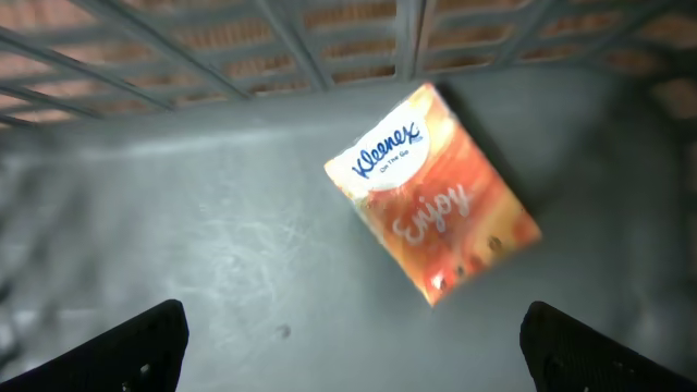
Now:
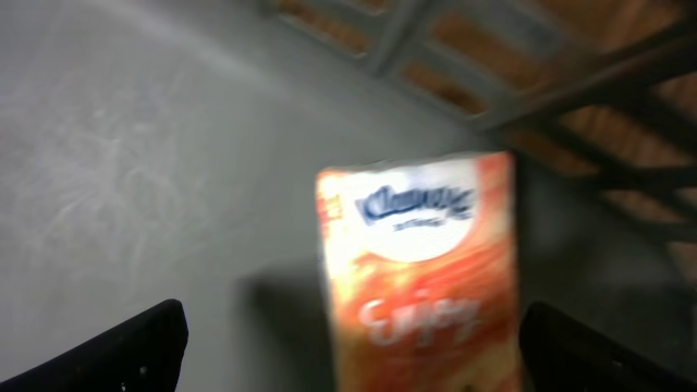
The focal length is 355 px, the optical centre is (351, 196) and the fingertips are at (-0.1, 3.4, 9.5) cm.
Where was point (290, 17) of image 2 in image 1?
[263, 93]
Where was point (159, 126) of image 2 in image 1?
[235, 195]
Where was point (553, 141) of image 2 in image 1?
[450, 57]
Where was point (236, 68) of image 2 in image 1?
[254, 136]
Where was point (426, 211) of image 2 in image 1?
[396, 148]
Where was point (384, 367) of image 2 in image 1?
[428, 254]
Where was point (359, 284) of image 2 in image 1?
[381, 215]
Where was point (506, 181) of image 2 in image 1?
[435, 99]
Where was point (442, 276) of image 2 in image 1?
[428, 181]
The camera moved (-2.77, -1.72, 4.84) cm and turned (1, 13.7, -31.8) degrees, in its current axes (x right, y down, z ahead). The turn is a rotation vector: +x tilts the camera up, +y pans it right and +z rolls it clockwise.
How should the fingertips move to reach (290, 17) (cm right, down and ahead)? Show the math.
Same point in image 1: (263, 93)
Lens distortion: small
Without the rotation = (263, 93) rotated by (-1, -13.7, 31.8) degrees = (244, 36)
Shift in x = 244 - 290 = -46 px
Pixels from centre = 244 - 351 = -107 px
Depth = (focal length * move right - pixels from centre * move ahead) / shift = (355 * (-2.77) - (-107) * 4.84) / (-46) = (-983.35 - (-517.88)) / (-46) = -465.47 / (-46) = 10.1 cm
Right of the camera = (x - centre x) * depth / focal length = (290 - 351) * 10.1 / 355 = -1.7 cm
Down from the camera = (y - centre y) * depth / focal length = (17 - 196) * 10.1 / 355 = -5.1 cm
From the fingertips = (right, down, depth) - fingertips = (-1.7, -5.1, 10.1) - (-0.1, 3.4, 9.5) = (-1.6, -8.5, 0.6) cm
Would closing now pinch that exact spot? no
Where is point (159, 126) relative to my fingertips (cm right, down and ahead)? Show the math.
Same point in image 1: (235, 195)
Lens distortion: small
Without the rotation = (235, 195) rotated by (-1, -13.7, 31.8) degrees = (155, 109)
Shift in y = 109 - 126 = -17 px
Pixels from centre = 109 - 196 = -87 px
Depth = (focal length * move down - pixels from centre * move ahead) / shift = (355 * (-1.72) - (-87) * 4.84) / (-17) = (-610.6 - (-421.08)) / (-17) = -189.52 / (-17) = 11.1 cm
Right of the camera = (x - centre x) * depth / focal length = (159 - 351) * 11.1 / 355 = -6.0 cm
Down from the camera = (y - centre y) * depth / focal length = (126 - 196) * 11.1 / 355 = -2.2 cm
From the fingertips = (right, down, depth) - fingertips = (-6.0, -2.2, 11.1) - (-0.1, 3.4, 9.5) = (-5.9, -5.6, 1.6) cm
Would closing now pinch that exact spot? no
